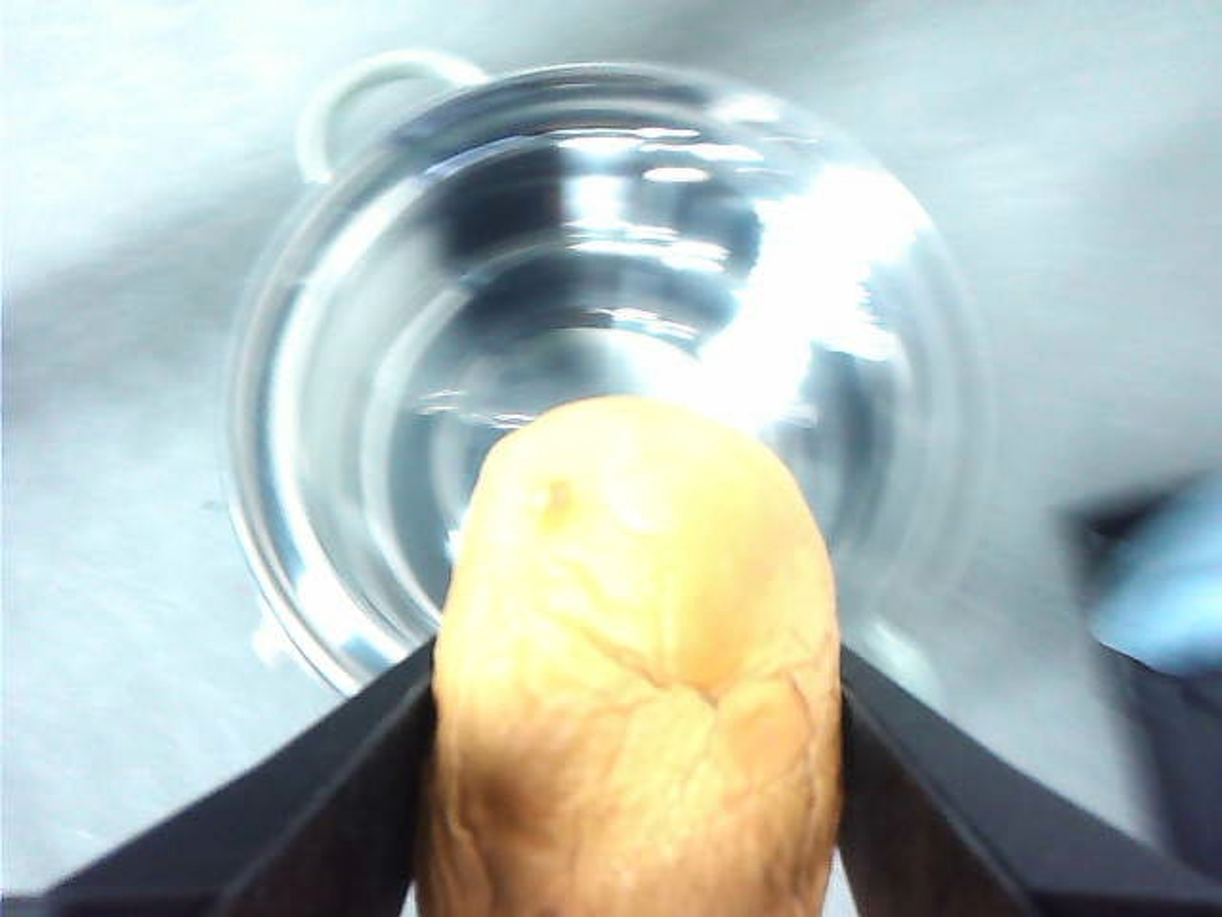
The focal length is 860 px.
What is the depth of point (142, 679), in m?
0.386
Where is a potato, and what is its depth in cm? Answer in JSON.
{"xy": [638, 677], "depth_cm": 8.6}
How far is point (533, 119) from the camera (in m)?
0.308
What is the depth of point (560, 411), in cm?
10.6
